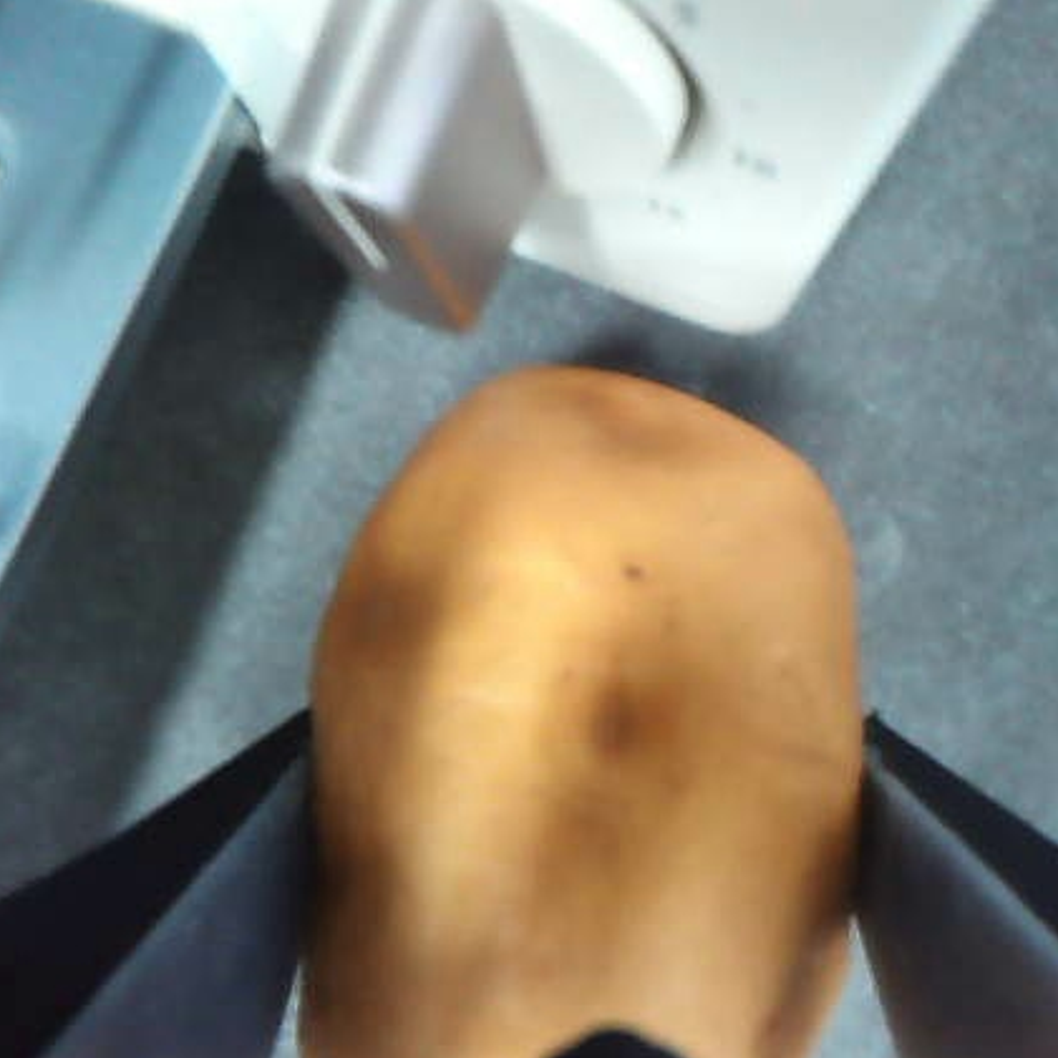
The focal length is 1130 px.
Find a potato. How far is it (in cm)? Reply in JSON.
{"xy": [588, 673], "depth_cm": 10.1}
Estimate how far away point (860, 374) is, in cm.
16.5
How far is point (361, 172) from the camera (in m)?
0.069
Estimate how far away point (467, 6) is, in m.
0.074
